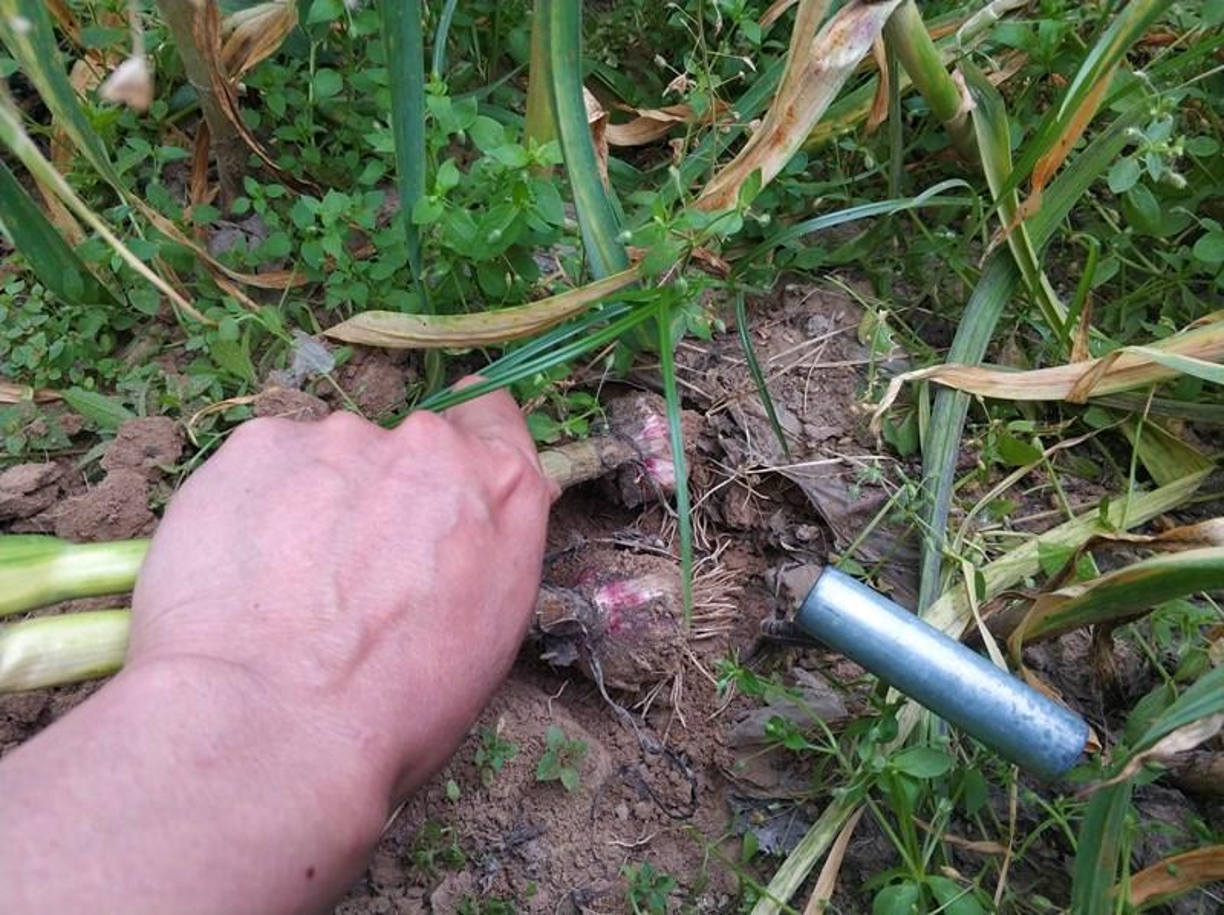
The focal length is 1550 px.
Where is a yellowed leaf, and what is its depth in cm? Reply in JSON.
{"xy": [475, 322], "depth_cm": 46.4}
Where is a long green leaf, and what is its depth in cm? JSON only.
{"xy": [983, 331], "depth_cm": 52.3}
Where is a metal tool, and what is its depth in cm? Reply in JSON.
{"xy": [941, 674], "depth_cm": 41.3}
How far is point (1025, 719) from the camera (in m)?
0.41
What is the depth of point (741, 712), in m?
0.47
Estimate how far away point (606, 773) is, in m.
0.47
